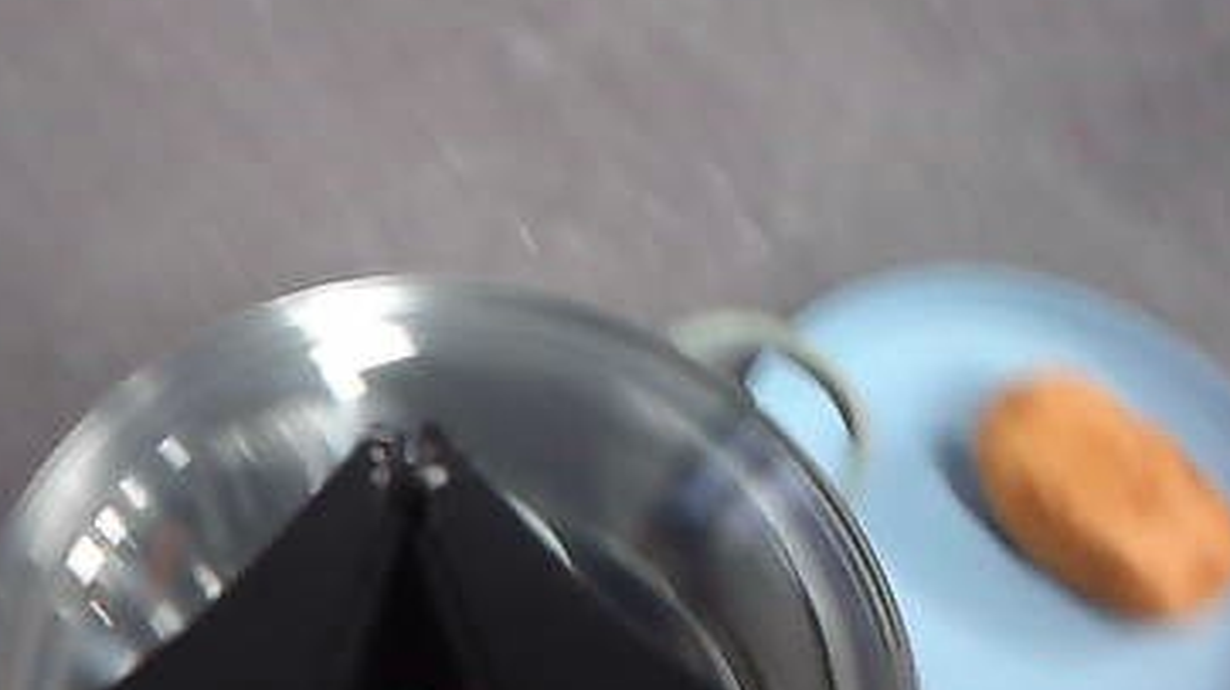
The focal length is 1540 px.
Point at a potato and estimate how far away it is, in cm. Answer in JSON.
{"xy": [1105, 491], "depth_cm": 51.7}
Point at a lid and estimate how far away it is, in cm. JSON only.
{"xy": [215, 484], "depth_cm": 46.2}
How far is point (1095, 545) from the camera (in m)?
0.51
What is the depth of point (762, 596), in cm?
44.1
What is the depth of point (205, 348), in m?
0.47
